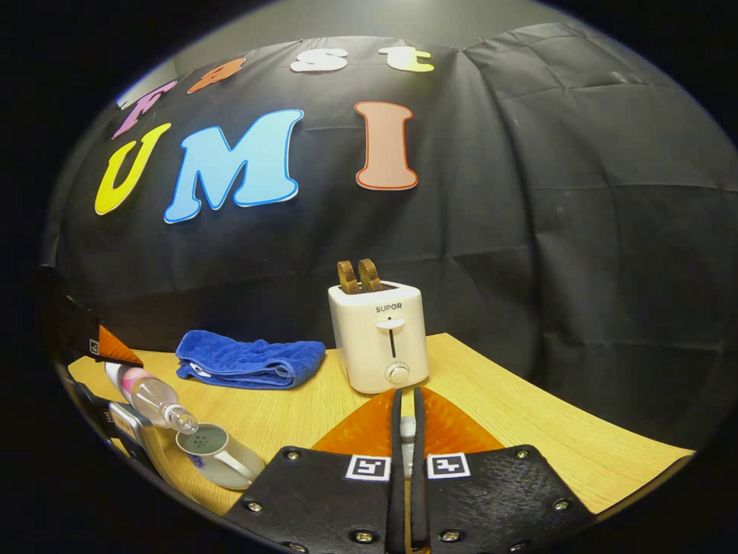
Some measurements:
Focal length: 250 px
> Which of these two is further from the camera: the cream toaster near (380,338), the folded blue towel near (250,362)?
folded blue towel
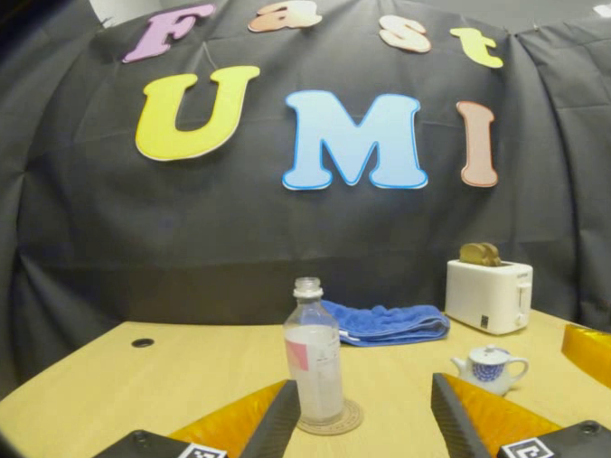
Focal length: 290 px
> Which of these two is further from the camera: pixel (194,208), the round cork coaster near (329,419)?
pixel (194,208)
